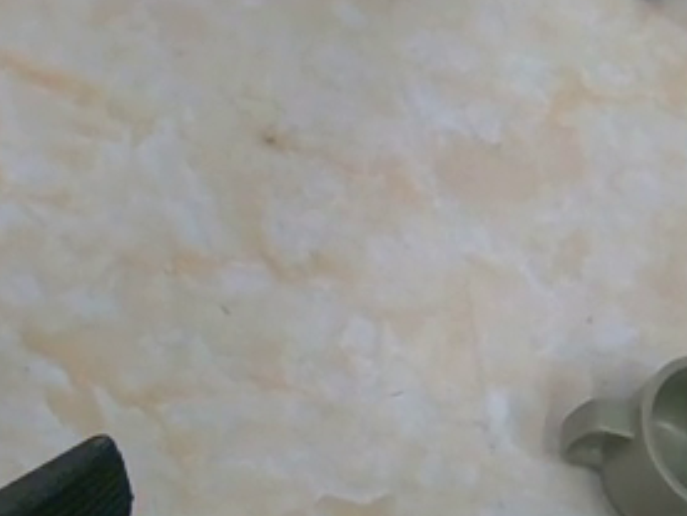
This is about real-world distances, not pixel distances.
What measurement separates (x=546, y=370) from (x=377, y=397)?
0.256 feet

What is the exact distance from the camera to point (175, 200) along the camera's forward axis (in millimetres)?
439

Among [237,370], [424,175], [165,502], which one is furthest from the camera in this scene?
[424,175]

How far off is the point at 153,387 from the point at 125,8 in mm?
172

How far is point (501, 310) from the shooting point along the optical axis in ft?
1.50

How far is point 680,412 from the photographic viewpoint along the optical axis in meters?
0.43

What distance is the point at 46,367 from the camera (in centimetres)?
39.3

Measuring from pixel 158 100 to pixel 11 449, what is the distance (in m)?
0.16

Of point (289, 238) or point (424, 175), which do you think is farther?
point (424, 175)

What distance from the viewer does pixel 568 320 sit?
0.47 metres

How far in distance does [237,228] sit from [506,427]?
0.445ft

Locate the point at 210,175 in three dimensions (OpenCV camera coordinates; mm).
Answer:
(-53, -33, 449)

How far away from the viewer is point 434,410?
0.43 meters

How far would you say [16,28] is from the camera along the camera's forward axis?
0.46 meters

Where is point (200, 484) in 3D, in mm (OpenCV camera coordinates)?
(-51, 82, 388)

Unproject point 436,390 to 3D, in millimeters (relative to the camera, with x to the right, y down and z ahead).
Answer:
(38, 54, 432)

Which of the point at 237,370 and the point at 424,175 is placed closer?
the point at 237,370

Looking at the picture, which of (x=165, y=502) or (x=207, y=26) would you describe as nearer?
(x=165, y=502)

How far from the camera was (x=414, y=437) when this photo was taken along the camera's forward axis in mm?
419

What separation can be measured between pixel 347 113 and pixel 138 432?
0.17 meters

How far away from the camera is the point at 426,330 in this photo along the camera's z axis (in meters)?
0.44

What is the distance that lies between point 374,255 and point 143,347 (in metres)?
0.10

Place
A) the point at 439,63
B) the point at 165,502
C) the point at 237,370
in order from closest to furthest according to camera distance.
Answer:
1. the point at 165,502
2. the point at 237,370
3. the point at 439,63
